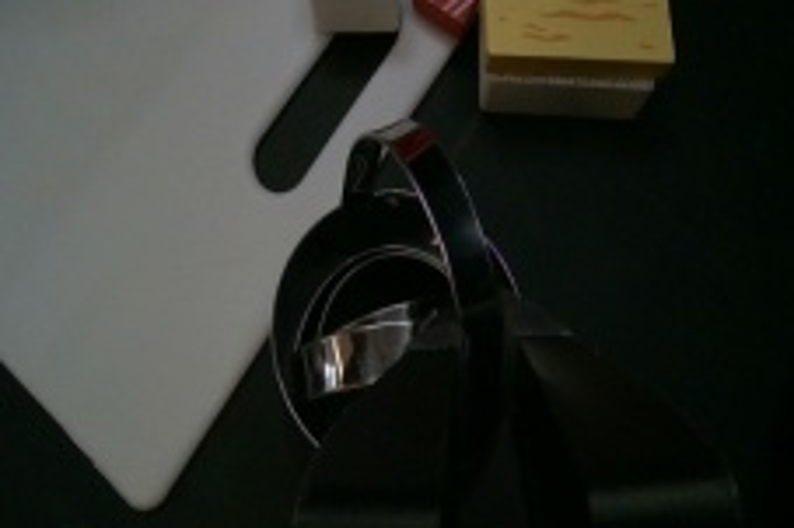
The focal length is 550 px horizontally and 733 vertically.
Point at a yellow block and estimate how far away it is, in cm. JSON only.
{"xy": [529, 29], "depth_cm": 22.3}
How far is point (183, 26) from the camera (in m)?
0.246
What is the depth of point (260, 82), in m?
0.243
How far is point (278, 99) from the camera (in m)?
0.241
